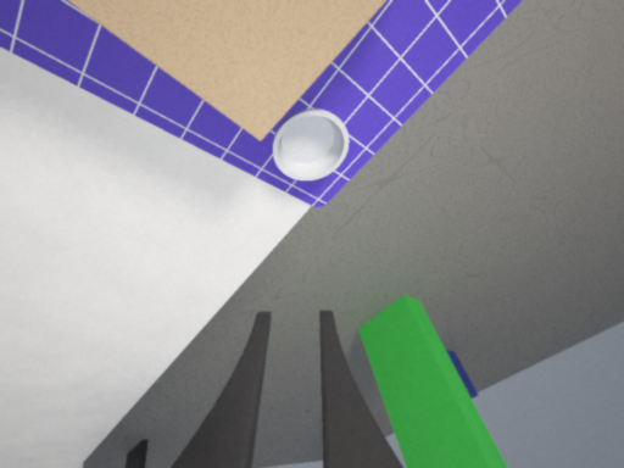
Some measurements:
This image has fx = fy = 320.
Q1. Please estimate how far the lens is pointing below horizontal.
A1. 43°.

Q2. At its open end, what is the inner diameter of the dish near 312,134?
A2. 59 mm.

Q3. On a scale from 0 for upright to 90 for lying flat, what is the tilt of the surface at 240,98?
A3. 90°.

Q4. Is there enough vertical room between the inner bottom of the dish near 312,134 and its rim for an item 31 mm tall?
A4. No.

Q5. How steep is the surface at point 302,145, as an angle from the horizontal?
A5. 0°.

